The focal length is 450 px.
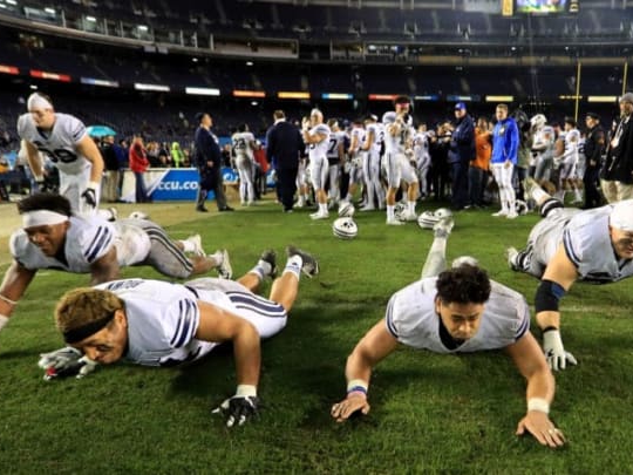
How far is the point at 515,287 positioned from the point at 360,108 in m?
40.9

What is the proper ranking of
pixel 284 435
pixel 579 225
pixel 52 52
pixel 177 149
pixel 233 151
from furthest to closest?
1. pixel 52 52
2. pixel 177 149
3. pixel 233 151
4. pixel 579 225
5. pixel 284 435

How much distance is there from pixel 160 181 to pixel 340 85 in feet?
102

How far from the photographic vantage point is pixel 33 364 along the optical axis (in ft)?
10.3

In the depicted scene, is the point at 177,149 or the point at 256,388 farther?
the point at 177,149

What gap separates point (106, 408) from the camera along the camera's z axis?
2.58 meters

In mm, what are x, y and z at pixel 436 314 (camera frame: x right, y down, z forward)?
(635, 408, 2357)

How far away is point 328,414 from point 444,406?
0.64 m

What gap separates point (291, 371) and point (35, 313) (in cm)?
272

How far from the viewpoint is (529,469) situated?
195cm

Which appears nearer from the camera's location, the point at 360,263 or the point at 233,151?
the point at 360,263

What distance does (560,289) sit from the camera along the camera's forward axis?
287cm

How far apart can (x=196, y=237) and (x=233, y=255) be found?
1170mm

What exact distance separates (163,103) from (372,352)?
138ft

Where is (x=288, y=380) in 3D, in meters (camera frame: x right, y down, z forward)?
(-0.17, 0.88, 2.79)

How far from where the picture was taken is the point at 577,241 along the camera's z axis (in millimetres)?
2856

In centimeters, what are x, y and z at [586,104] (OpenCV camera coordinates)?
(2503, -1226, 4094)

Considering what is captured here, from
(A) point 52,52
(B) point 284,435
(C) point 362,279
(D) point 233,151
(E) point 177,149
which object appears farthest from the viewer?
(A) point 52,52

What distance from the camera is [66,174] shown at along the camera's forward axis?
490 cm

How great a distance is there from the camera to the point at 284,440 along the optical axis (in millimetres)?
2236

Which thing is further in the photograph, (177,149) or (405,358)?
(177,149)

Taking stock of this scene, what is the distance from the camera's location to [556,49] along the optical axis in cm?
3985

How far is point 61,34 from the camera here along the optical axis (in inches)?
1258
